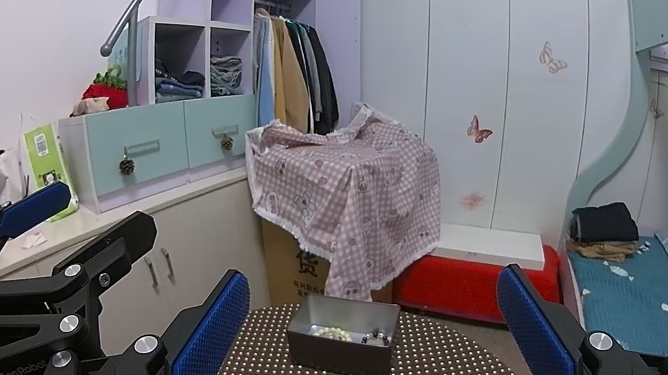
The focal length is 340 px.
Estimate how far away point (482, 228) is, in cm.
170.4
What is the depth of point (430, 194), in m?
1.575
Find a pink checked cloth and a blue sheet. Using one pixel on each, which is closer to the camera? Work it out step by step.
Pink checked cloth: pixel (355, 192), depth ≈ 106.4 cm
Blue sheet: pixel (623, 296), depth ≈ 92.9 cm
Compare the depths: 92.9 < 106.4
Closer: blue sheet
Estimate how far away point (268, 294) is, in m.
1.416
